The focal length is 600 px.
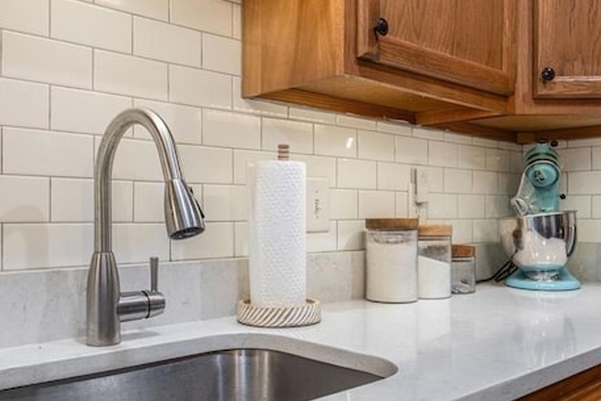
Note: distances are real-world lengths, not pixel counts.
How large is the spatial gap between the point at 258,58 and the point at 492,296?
2.85 feet

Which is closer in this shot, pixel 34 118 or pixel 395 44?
pixel 34 118

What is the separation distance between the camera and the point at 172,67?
117cm

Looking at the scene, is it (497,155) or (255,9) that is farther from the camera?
(497,155)

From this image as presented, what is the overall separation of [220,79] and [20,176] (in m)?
0.46

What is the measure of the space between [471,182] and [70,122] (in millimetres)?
1277

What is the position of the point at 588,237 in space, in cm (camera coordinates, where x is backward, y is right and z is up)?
(-198, 94, -12)

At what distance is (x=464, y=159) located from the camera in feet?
6.15

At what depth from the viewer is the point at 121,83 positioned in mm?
1091

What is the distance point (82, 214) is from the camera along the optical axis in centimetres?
103

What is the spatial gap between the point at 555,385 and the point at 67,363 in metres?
0.74

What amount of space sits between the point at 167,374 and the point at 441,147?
3.63 feet

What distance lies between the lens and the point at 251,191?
117cm

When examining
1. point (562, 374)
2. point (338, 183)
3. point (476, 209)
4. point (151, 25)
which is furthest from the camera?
point (476, 209)

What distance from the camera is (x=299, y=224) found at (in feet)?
3.85

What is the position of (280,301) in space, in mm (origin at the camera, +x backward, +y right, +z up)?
(-1146, -38, -195)

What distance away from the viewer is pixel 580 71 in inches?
61.3

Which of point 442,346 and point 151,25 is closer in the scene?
point 442,346

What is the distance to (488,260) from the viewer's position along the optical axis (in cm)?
193

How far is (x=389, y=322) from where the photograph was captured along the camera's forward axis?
3.89 feet

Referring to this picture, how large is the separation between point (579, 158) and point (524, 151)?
18 centimetres

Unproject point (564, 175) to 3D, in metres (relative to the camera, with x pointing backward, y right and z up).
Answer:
(-2.05, 0.89, 0.08)

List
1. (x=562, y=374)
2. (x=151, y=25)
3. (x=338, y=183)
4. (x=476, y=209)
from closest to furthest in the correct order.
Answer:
(x=562, y=374) → (x=151, y=25) → (x=338, y=183) → (x=476, y=209)
